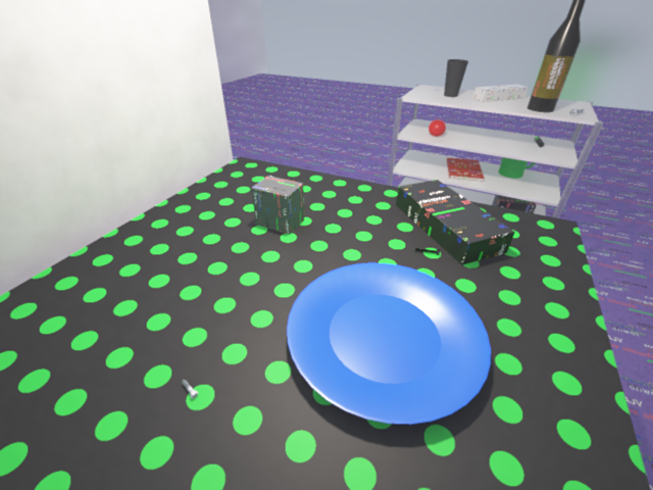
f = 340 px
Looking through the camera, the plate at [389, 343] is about 383 millimetres away.
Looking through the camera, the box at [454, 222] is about 522 millimetres away.
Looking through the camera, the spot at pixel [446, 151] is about 2592 millimetres away.
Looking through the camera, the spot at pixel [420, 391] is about 331 millimetres away.
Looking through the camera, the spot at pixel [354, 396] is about 321 millimetres away.
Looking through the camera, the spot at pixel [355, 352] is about 373 millimetres away.
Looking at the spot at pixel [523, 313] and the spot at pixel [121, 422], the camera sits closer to the spot at pixel [121, 422].
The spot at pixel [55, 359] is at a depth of 367 millimetres.
